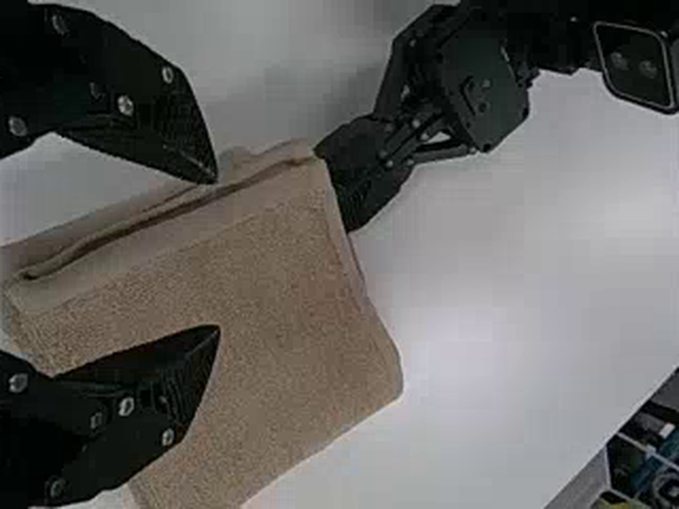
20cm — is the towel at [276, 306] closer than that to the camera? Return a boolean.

false

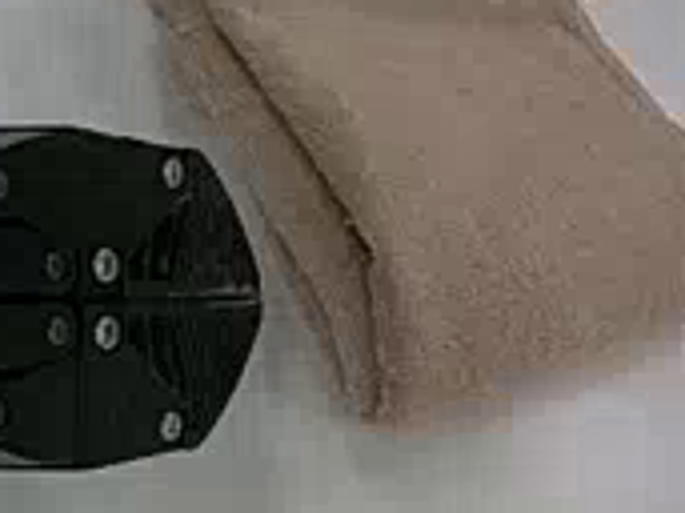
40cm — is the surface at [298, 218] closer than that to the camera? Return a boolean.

true

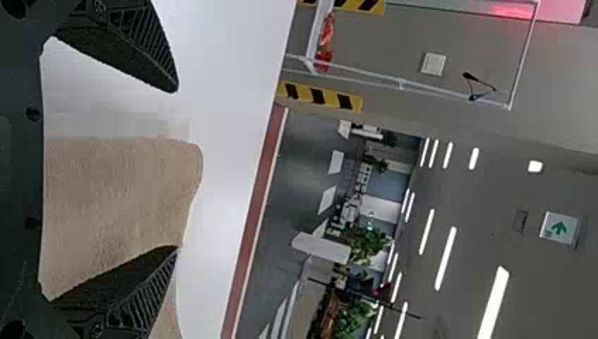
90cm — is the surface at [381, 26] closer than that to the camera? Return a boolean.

false

